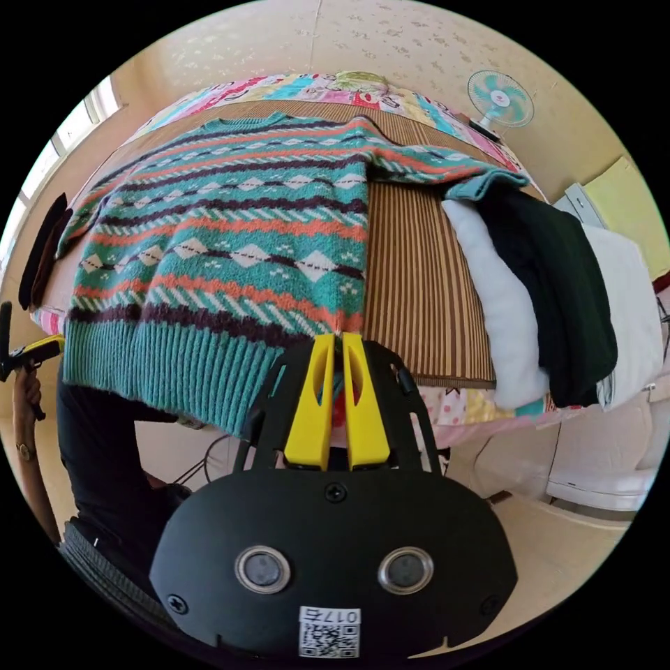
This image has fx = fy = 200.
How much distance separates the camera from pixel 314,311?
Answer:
16.8 cm
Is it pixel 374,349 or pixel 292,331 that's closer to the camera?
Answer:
pixel 374,349
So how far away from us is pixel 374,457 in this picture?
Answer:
6.0 cm
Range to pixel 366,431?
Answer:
6.7 cm
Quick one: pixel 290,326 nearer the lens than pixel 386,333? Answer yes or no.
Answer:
yes
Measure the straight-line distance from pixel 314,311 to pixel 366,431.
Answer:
12.1 cm
